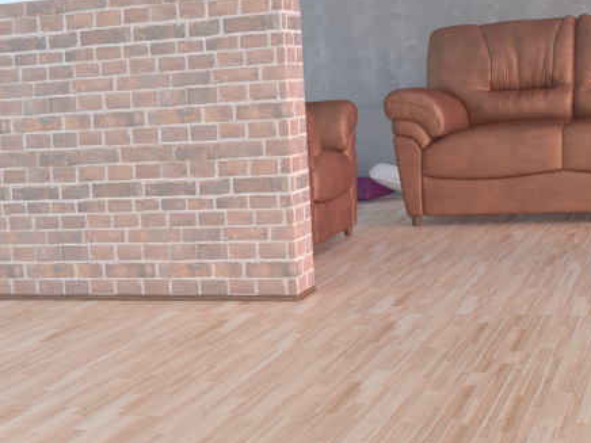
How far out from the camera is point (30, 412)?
2.73m

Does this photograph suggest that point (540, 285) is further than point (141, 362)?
Yes

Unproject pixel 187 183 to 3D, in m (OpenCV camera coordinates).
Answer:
(-0.37, -0.13, 4.06)

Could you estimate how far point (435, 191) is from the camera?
18.9 ft

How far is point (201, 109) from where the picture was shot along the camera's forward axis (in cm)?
401

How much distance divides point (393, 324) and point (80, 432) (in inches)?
49.2

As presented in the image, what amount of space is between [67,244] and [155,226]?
35cm

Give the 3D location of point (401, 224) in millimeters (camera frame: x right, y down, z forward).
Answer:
(516, 15, 5947)

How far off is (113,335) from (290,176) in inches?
31.9

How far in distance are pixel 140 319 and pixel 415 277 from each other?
3.52ft

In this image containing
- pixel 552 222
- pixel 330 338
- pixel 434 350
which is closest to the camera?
pixel 434 350

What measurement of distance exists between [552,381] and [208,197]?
5.22 feet

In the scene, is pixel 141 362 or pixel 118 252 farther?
pixel 118 252

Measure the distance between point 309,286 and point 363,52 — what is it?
368 cm

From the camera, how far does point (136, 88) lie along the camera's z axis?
408 centimetres

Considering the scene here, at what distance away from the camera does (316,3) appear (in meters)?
7.61

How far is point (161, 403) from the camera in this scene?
2763mm

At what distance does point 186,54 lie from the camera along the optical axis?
400cm

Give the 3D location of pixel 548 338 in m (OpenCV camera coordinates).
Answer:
(0.67, 0.31, 3.26)

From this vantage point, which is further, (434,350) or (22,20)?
(22,20)

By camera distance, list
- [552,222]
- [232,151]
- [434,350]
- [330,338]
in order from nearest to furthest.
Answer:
[434,350] → [330,338] → [232,151] → [552,222]

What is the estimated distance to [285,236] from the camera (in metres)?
3.98

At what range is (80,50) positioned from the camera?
162 inches
